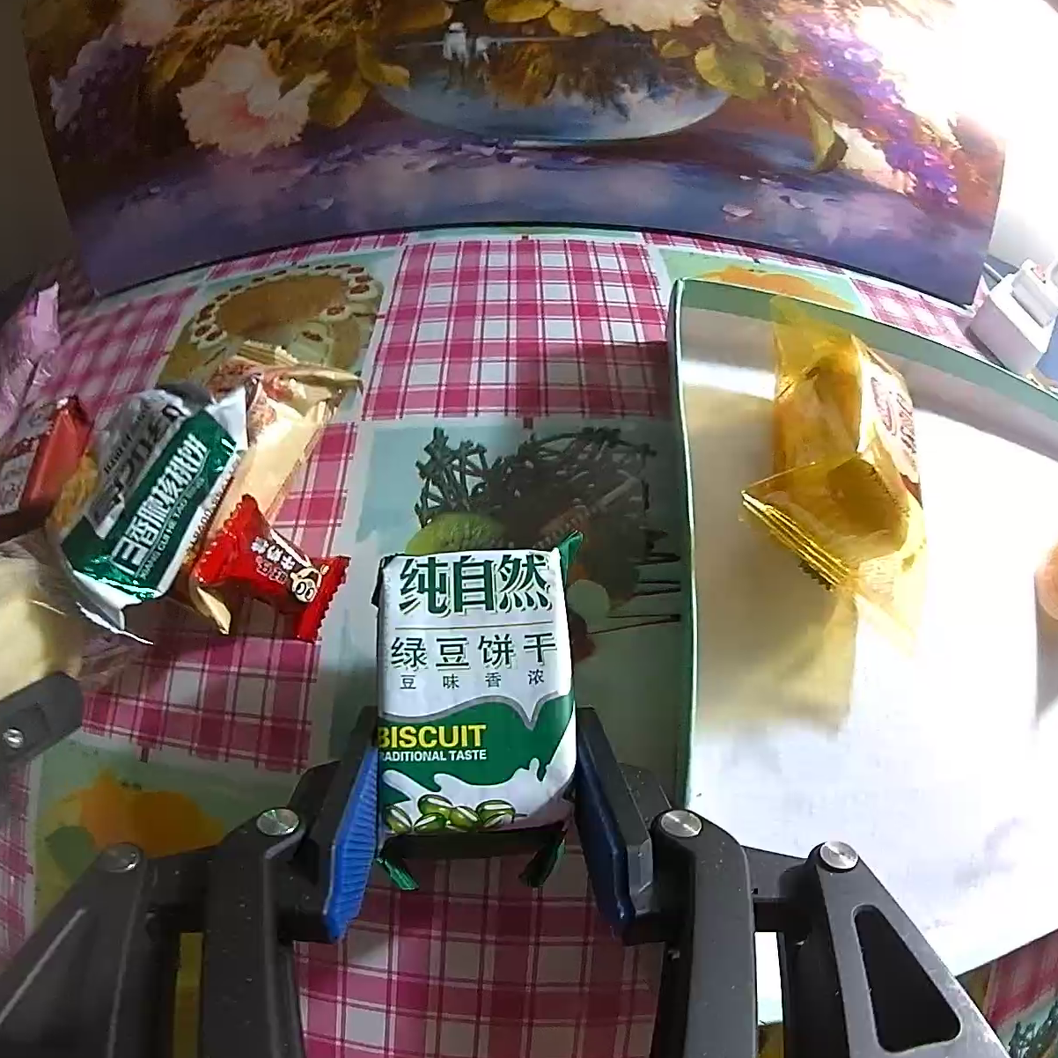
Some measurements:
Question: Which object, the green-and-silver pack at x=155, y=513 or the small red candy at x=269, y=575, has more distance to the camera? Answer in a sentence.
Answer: Comparing the small red candy at x=269, y=575 and the green-and-silver pack at x=155, y=513, the more distant object is the small red candy.

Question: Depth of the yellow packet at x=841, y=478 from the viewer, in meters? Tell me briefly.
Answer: The yellow packet at x=841, y=478 sits 0.117 meters from the camera.

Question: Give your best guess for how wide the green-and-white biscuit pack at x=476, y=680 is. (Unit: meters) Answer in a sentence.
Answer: The real-world width of the green-and-white biscuit pack at x=476, y=680 is close to 0.039 meters.

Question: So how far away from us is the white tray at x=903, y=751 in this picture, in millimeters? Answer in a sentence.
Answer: From the viewpoint of this photo, the white tray at x=903, y=751 is 122 millimeters away.

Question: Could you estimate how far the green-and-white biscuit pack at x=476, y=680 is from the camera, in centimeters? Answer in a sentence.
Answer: The z-distance from the camera to the green-and-white biscuit pack at x=476, y=680 is 10.6 centimeters.

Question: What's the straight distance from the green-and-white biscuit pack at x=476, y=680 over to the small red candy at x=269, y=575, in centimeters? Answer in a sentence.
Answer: The green-and-white biscuit pack at x=476, y=680 and the small red candy at x=269, y=575 are 7.6 centimeters apart.

